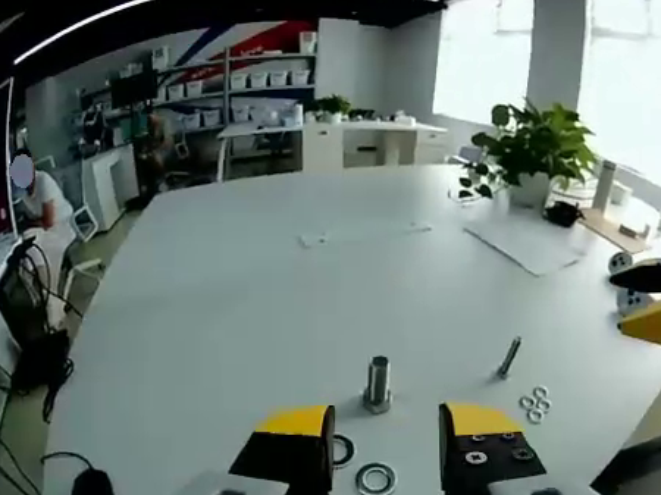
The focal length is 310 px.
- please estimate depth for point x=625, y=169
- ~1.5m
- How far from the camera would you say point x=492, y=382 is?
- ~0.3m
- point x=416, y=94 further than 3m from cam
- Yes
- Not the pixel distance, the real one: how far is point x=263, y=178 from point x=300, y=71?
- ~4.8m
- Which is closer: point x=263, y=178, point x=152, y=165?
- Point x=263, y=178
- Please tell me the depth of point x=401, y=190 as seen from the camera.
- ~1.0m
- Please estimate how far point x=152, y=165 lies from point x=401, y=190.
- ~3.9m
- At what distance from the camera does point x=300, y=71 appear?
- ~4.9m
